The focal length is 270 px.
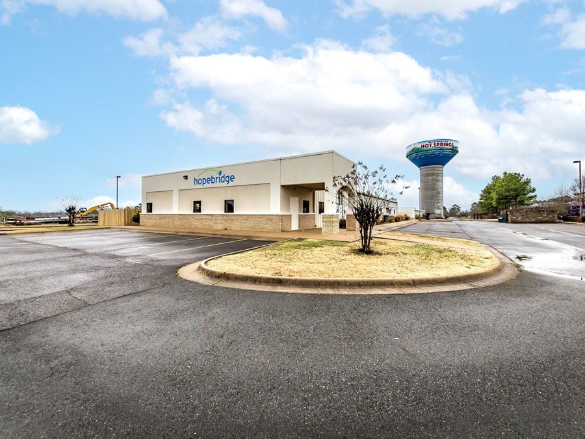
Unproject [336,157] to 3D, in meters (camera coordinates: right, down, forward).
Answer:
(2.74, -3.83, 16.76)

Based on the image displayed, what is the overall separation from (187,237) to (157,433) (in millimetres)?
15393

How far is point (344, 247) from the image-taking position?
10.6 m

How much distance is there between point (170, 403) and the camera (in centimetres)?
213

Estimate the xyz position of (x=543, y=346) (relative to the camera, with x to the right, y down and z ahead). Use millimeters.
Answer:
(2792, 1408, 2974)

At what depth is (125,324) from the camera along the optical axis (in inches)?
143

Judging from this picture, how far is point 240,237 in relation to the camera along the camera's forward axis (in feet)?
54.7

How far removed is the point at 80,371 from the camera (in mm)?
2604

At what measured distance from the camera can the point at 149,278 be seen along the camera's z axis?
6.06 m

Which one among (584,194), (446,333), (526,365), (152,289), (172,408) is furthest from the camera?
(584,194)

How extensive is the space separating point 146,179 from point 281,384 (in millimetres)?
28363

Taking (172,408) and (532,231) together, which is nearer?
(172,408)

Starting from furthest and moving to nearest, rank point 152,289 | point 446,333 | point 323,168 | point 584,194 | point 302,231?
point 584,194
point 302,231
point 323,168
point 152,289
point 446,333

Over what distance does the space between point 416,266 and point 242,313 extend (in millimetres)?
4737

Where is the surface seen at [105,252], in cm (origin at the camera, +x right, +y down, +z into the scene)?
(-696, 121, 1013)

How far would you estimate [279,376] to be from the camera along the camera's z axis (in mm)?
2466

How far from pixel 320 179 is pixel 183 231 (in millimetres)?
10859

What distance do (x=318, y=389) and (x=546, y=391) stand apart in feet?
6.23

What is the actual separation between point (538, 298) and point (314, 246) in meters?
7.10

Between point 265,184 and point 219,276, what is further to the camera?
point 265,184

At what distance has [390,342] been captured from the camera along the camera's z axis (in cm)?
308

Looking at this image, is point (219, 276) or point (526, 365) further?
point (219, 276)

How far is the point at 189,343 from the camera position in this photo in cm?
309
